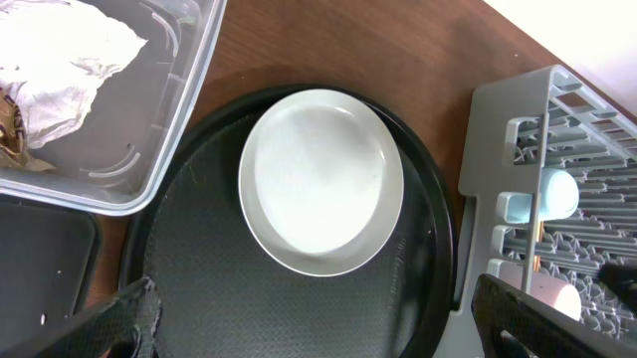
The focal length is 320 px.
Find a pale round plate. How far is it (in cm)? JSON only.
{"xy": [321, 167], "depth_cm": 34.4}
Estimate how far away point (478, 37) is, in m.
0.49
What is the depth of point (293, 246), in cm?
32.1
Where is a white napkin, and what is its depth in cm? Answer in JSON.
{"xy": [67, 46], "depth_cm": 22.3}
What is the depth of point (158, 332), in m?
0.27
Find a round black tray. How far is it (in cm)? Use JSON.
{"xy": [249, 309], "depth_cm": 30.1}
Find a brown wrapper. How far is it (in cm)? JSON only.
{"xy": [16, 158], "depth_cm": 20.0}
